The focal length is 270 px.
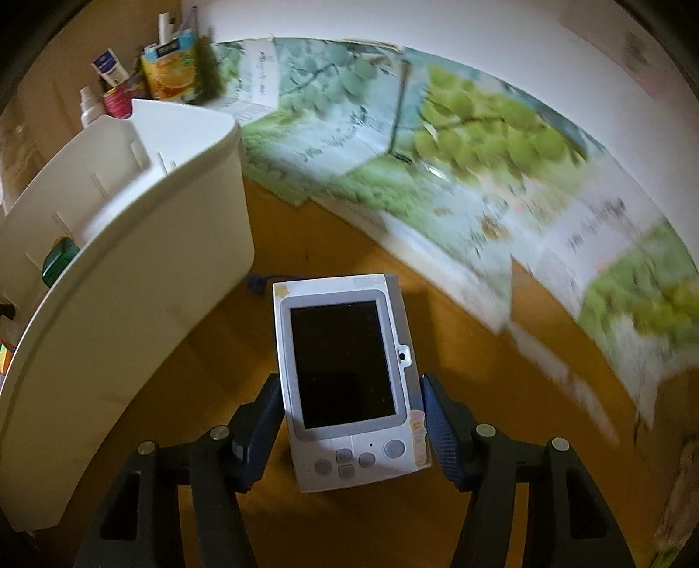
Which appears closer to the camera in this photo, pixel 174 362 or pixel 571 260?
pixel 174 362

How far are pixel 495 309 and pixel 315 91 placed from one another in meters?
0.27

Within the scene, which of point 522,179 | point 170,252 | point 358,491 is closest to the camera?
point 170,252

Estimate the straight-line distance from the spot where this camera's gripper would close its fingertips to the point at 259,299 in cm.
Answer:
7.1

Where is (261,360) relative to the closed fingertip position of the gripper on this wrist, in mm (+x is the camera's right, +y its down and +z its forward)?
(-49, -9, 4)

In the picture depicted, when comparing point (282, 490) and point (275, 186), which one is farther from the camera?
point (275, 186)

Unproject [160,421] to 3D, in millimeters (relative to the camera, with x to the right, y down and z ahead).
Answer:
(-106, 63, 110)

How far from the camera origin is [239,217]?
0.365 feet

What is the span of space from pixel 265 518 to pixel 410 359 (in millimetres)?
105

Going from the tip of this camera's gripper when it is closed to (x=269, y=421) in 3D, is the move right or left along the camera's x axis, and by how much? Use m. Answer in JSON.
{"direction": "left", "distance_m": 0.031}

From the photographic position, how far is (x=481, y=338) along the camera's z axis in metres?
0.15

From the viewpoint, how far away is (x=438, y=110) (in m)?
0.16

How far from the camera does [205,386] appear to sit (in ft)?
0.40

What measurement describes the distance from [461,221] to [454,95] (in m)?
0.10

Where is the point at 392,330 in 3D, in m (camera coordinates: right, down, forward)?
(0.016, 0.009, 0.112)

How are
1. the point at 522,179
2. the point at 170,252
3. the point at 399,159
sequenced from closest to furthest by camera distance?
1. the point at 170,252
2. the point at 522,179
3. the point at 399,159

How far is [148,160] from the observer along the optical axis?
195mm

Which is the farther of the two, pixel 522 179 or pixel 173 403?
pixel 522 179

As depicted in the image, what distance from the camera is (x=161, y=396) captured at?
116 mm

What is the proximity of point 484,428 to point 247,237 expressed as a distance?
136 millimetres

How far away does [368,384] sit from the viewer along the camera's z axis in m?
0.10

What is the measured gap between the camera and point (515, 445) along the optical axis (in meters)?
0.06

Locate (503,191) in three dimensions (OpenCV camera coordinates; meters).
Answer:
(0.121, -0.094, 0.178)

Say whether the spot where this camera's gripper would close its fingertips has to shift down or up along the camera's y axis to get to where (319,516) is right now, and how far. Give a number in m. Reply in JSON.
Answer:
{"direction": "down", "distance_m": 0.063}

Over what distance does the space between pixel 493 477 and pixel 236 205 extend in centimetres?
13.6

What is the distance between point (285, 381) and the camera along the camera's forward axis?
0.10 meters

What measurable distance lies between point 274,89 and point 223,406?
1.105 feet
